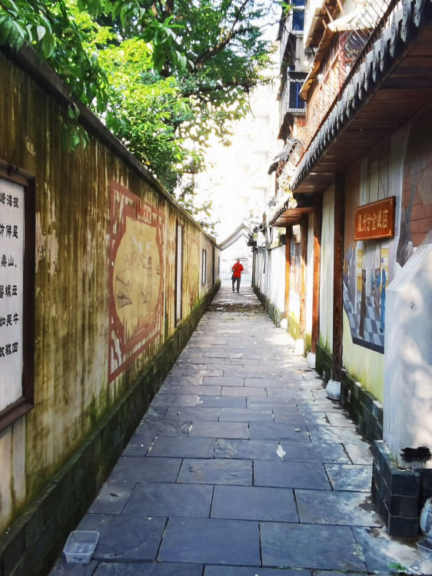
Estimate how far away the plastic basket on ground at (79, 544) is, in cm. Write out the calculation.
Opposite edges: (64, 547), (95, 547)
Physical size ≈ 21.7 cm
Size in pixels = 95 - 64 = 31 px
Focal length ≈ 520 px
Distance from the camera = focal length · physical size / size in pixels = 520 · 21.7 / 31 = 364.0 cm
